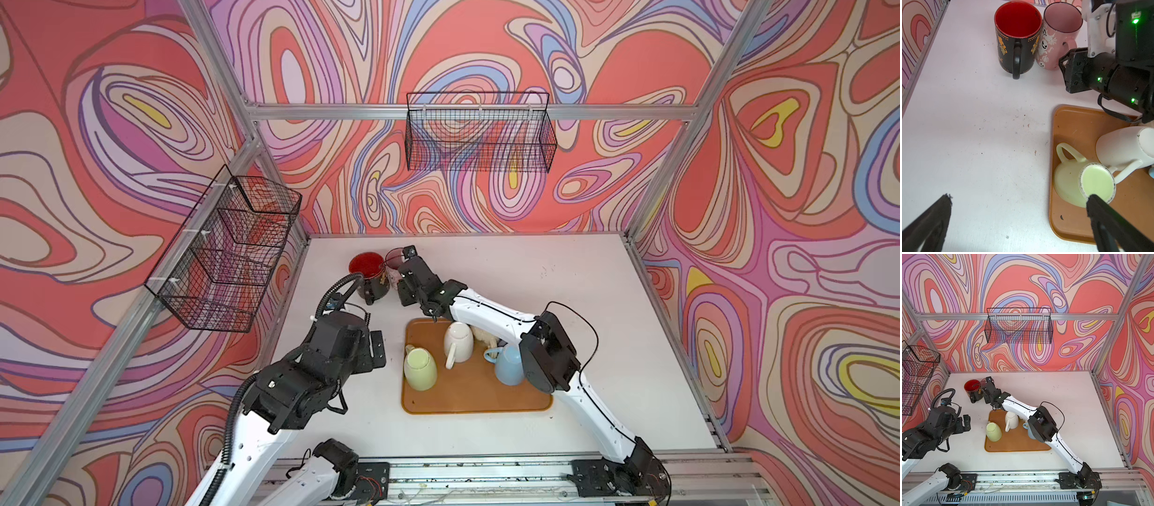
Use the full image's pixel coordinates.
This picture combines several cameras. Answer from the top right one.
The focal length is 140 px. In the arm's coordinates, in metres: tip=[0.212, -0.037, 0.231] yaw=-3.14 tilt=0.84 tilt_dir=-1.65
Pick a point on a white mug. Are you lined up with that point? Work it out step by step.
White mug: at (1126, 148)
Going straight down, the gripper lands at: (1009, 188)
Offset right in the picture ≈ 0.210 m
Offset up in the picture ≈ 0.067 m
Picture right, in the arm's axes = (cos(yaw), sin(yaw)) = (cos(-3.14), sin(-3.14)) = (-1.000, -0.002)
Picture up, in the arm's axes = (-sin(yaw), cos(yaw)) = (0.002, -1.000)
Move = offset right · picture right + offset up · picture up = 0.210 · (-1.000, -0.002) + 0.067 · (0.002, -1.000) = (-0.210, -0.067) m
New position = tip + move = (0.212, -0.037) + (-0.210, -0.067) = (0.002, -0.104) m
Length of the move = √((-0.210)² + (-0.067)²) = 0.220 m
Lined up (within 0.02 m)? 0.220 ≥ 0.02, so no
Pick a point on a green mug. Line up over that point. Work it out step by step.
Green mug: at (1077, 180)
Going straight down, the gripper lands at: (1009, 188)
Offset right in the picture ≈ 0.102 m
Offset up in the picture ≈ 0.015 m
Picture right, in the arm's axes = (cos(yaw), sin(yaw)) = (cos(-3.14), sin(-3.14)) = (-1.000, -0.002)
Picture up, in the arm's axes = (-sin(yaw), cos(yaw)) = (0.002, -1.000)
Move = offset right · picture right + offset up · picture up = 0.102 · (-1.000, -0.002) + 0.015 · (0.002, -1.000) = (-0.102, -0.015) m
New position = tip + move = (0.212, -0.037) + (-0.102, -0.015) = (0.110, -0.052) m
Length of the move = √((-0.102)² + (-0.015)²) = 0.103 m
Lined up already (within 0.02 m)? 0.103 ≥ 0.02, so no
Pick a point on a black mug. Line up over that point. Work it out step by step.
Black mug: at (1017, 43)
Going straight down, the gripper lands at: (1009, 188)
Offset right in the picture ≈ 0.006 m
Offset up in the picture ≈ 0.263 m
Picture right, in the arm's axes = (cos(yaw), sin(yaw)) = (cos(-3.14), sin(-3.14)) = (-1.000, -0.002)
Picture up, in the arm's axes = (-sin(yaw), cos(yaw)) = (0.002, -1.000)
Move = offset right · picture right + offset up · picture up = 0.006 · (-1.000, -0.002) + 0.263 · (0.002, -1.000) = (-0.005, -0.263) m
New position = tip + move = (0.212, -0.037) + (-0.005, -0.263) = (0.207, -0.300) m
Length of the move = √((-0.005)² + (-0.263)²) = 0.263 m
Lined up already (within 0.02 m)? 0.263 ≥ 0.02, so no
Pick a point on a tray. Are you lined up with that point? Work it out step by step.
Tray: at (1067, 122)
Going straight down, the gripper lands at: (1009, 188)
Offset right in the picture ≈ 0.141 m
Offset up in the picture ≈ 0.143 m
Picture right, in the arm's axes = (cos(yaw), sin(yaw)) = (cos(-3.14), sin(-3.14)) = (-1.000, -0.002)
Picture up, in the arm's axes = (-sin(yaw), cos(yaw)) = (0.002, -1.000)
Move = offset right · picture right + offset up · picture up = 0.141 · (-1.000, -0.002) + 0.143 · (0.002, -1.000) = (-0.141, -0.143) m
New position = tip + move = (0.212, -0.037) + (-0.141, -0.143) = (0.071, -0.180) m
Length of the move = √((-0.141)² + (-0.143)²) = 0.201 m
Lined up (within 0.02 m)? 0.201 ≥ 0.02, so no
